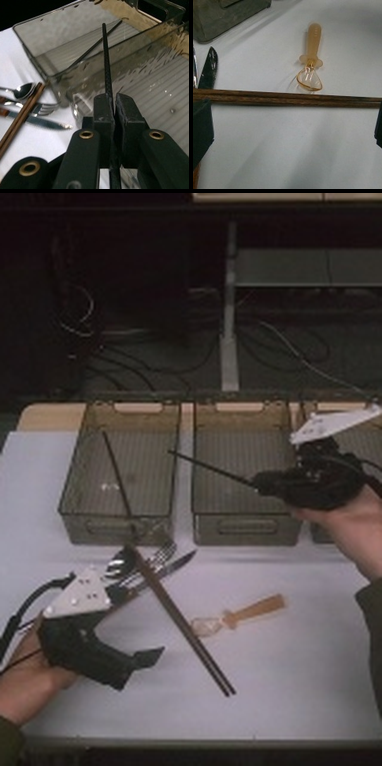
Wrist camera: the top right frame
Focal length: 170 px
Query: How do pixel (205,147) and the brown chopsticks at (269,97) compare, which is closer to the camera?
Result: pixel (205,147)
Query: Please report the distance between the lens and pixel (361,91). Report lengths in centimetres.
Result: 19.0 cm
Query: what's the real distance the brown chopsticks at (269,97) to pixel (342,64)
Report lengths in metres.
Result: 0.110 m
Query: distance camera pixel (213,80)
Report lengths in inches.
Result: 6.5 in
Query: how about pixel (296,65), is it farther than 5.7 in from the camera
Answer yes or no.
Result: yes
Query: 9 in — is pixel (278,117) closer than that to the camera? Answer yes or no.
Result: yes
